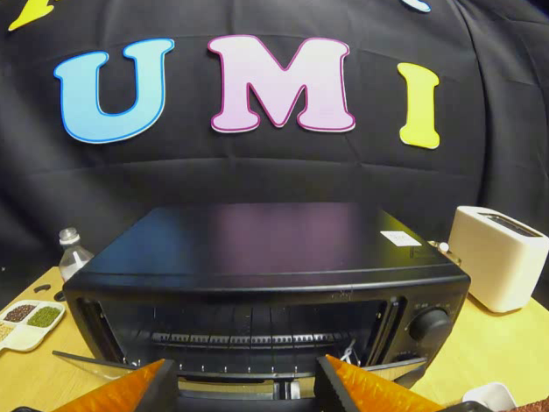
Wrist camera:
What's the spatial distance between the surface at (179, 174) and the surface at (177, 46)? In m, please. 0.367 m.
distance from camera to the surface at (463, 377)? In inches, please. 9.8 in.
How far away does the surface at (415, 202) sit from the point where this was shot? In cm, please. 77.1 cm.
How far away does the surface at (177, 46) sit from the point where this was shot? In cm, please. 55.6 cm.
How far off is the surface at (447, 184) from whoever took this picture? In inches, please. 31.2 in.
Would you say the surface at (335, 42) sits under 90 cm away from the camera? Yes.
